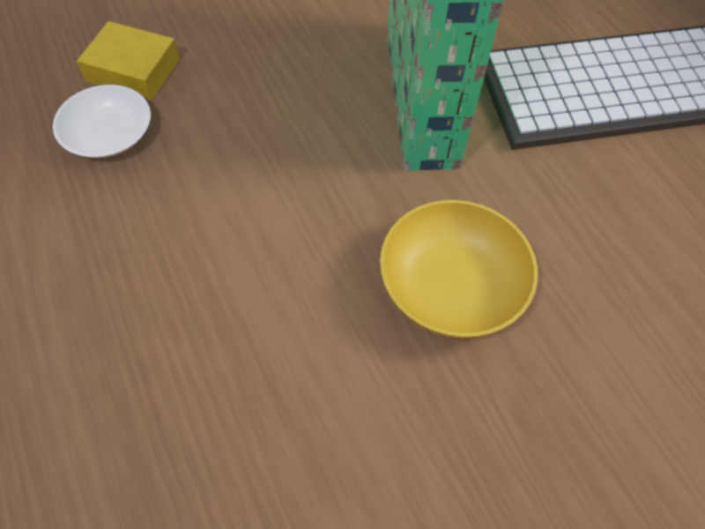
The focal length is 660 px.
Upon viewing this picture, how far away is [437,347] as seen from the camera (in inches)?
21.54

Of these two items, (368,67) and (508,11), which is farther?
(508,11)

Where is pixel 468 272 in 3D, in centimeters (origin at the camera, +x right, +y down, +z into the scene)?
(10.2, 0.7, 57.9)

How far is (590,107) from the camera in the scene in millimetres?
665

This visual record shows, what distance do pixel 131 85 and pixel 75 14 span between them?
0.152m

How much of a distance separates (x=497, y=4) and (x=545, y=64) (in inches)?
9.39

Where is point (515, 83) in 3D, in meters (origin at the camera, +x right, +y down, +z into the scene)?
(0.168, -0.187, 0.679)

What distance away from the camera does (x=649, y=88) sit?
0.684 m

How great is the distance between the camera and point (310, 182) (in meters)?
0.631

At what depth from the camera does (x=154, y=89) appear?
0.677 metres

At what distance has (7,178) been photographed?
2.050ft

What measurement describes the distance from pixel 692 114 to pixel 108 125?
0.587 meters

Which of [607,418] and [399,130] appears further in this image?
[399,130]

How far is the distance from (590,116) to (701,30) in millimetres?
195

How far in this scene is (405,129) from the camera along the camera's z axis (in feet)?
2.017

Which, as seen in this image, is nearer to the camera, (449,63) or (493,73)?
(449,63)

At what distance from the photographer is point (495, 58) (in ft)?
2.286
